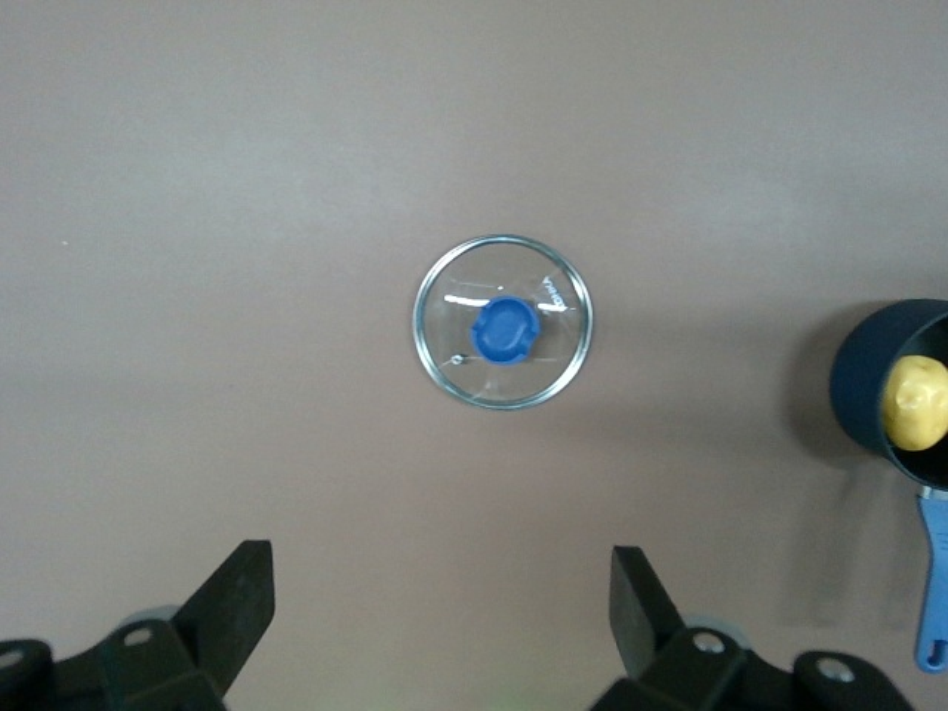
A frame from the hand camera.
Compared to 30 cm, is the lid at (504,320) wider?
No.
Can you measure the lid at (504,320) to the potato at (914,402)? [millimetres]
About 376 mm.
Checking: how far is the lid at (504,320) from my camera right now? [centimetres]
About 50.8 cm.
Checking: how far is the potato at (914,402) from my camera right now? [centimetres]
About 51.1 cm.
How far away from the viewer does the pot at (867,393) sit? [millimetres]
About 515 mm.
